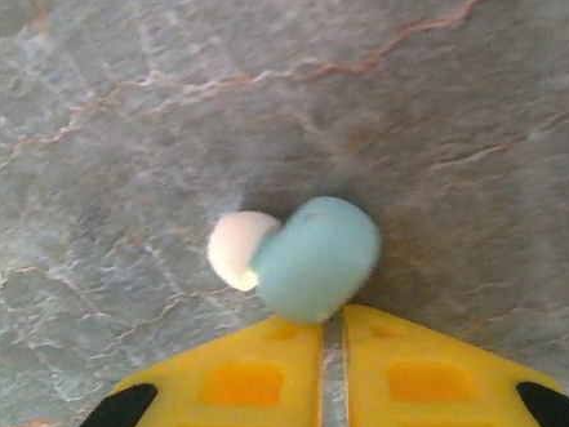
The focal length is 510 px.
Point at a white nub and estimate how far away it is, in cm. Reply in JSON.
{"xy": [234, 240], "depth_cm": 8.3}
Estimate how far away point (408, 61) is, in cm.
7.0
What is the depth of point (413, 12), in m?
0.07
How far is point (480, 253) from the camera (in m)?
0.08
